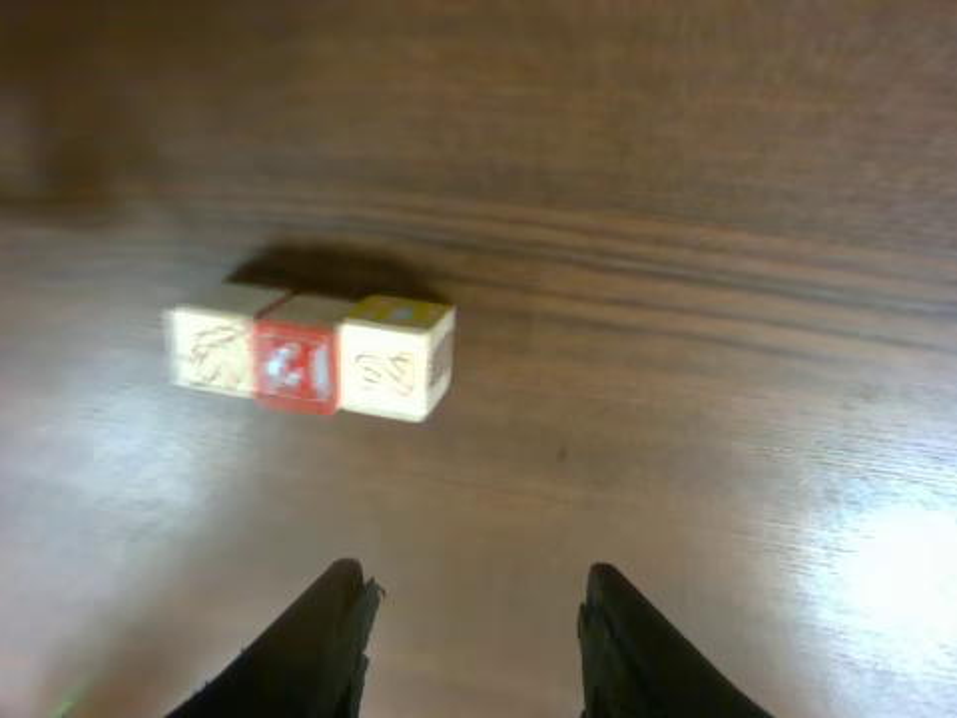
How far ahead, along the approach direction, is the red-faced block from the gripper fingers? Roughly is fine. Approximately 118 millimeters.
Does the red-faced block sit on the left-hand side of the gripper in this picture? yep
